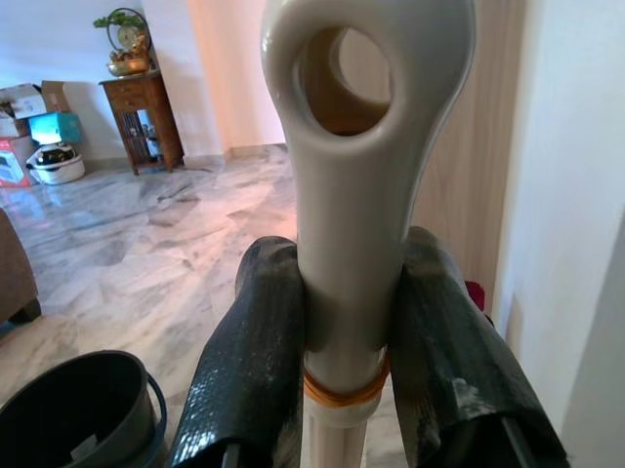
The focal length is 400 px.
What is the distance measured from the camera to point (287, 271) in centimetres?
7.8

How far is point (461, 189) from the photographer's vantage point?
894 millimetres

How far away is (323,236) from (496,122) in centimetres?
86.7

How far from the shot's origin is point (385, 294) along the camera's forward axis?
3.07 inches

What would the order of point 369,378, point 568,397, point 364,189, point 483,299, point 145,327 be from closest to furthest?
1. point 364,189
2. point 369,378
3. point 568,397
4. point 483,299
5. point 145,327

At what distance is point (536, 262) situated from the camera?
28.78 inches

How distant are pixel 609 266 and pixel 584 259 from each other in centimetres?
6.6

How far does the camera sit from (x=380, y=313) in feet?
0.27

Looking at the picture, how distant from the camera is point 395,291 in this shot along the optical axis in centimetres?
8.0

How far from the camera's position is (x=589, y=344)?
499 millimetres

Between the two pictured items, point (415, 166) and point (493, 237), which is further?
point (493, 237)

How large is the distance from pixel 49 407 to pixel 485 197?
1.04 meters

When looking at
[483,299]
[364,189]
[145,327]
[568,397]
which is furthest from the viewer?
[145,327]

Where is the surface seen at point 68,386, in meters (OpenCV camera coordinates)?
(-0.531, 0.331, 0.852)

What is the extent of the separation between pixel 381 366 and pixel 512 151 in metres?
0.86

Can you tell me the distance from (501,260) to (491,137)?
29.2 centimetres

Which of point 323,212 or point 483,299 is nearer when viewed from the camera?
point 323,212

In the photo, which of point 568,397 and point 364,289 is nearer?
point 364,289

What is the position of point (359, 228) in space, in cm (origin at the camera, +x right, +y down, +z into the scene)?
(0.7, -0.1, 6.7)

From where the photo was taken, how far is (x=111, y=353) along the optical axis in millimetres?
854

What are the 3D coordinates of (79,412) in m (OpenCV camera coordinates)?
(-0.523, 0.400, 0.877)

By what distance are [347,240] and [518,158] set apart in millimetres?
871

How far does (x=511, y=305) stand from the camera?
2.843 ft
